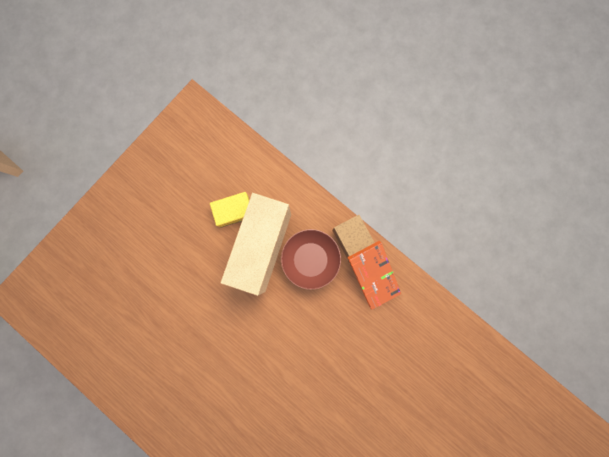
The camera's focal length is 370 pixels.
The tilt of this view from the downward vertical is 7 deg.
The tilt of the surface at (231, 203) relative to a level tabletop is 0 deg.
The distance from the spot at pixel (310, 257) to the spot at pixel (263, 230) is 177 millimeters.
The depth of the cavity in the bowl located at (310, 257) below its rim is 54 millimeters.
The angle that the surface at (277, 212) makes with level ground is 0 deg.
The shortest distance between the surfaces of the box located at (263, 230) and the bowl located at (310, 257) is 11 millimeters.
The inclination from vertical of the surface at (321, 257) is 89 deg.
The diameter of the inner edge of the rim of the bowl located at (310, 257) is 130 millimeters.
